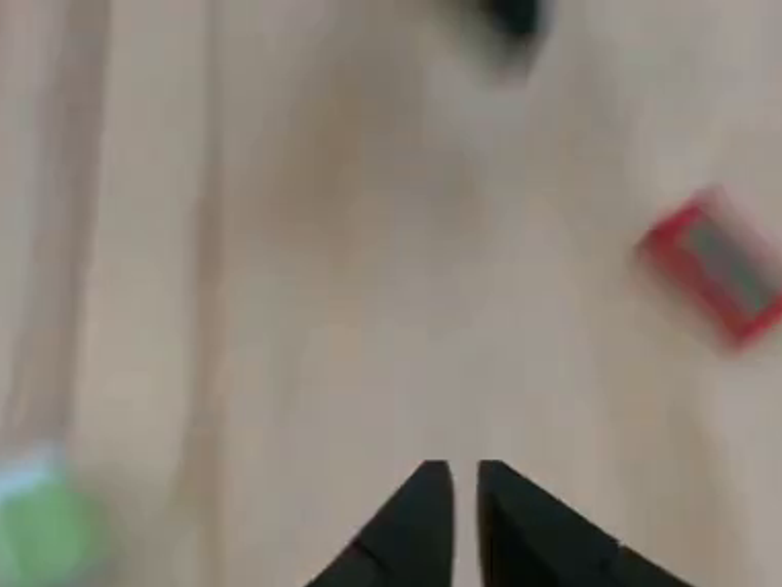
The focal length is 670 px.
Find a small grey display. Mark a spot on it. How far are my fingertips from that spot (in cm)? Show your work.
Where the fingertips would meet: pixel (460, 487), depth: about 10.9 cm
Small grey display: pixel (729, 261), depth: about 28.1 cm
Ahead = object depth - fingertip depth = 28.1 - 10.9 = 17.2 cm
Right of the fingertips: about 13.1 cm
Down from the fingertips: about -6.6 cm
Total distance = sqrt(ahead^2 + right^2 + down^2) = sqrt(17.2^2 + 13.1^2 + (-6.6)^2) = 22.6 cm
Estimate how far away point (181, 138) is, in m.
0.282
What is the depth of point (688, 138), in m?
0.326
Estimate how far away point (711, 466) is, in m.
0.257
